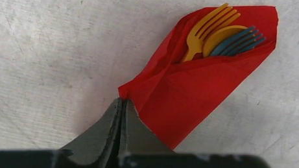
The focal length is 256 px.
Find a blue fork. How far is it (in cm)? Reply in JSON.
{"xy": [243, 41], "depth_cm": 21.8}
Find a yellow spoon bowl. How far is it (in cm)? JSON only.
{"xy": [214, 40], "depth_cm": 21.7}
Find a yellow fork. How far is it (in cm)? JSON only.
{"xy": [206, 29], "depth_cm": 21.6}
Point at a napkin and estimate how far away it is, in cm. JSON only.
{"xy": [200, 91], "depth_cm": 22.8}
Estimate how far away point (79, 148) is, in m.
0.08
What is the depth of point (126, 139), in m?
0.09
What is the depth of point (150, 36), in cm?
22.2
